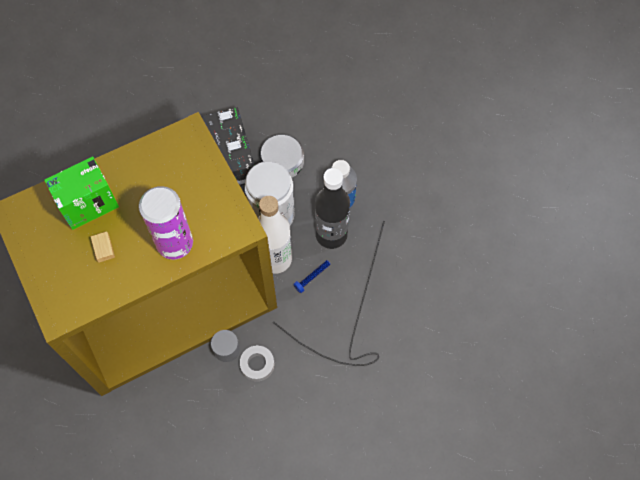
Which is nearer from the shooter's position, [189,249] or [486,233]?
[189,249]

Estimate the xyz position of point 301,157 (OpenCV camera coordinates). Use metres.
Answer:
(-0.035, -0.156, 1.620)

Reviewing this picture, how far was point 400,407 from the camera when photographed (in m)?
1.467

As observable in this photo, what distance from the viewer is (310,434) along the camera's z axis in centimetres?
144.9

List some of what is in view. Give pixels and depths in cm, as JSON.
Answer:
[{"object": "box", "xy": [231, 141], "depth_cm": 159.9}]

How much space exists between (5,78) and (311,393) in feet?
2.928

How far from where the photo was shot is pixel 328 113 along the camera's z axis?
1.697m

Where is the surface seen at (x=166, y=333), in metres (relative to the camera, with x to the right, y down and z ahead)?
(-0.269, 0.164, 1.500)

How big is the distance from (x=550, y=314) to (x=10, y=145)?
107.2cm

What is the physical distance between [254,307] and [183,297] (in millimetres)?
128

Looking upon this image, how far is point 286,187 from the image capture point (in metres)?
1.475

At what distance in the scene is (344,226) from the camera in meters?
1.512

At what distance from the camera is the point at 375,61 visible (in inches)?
68.74

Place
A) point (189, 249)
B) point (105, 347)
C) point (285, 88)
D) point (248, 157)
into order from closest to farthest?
point (189, 249)
point (105, 347)
point (248, 157)
point (285, 88)

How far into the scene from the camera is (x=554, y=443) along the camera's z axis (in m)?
1.443

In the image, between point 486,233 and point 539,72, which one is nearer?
point 486,233

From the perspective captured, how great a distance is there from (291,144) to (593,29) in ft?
2.258

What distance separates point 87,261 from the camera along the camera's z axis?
122.5 centimetres
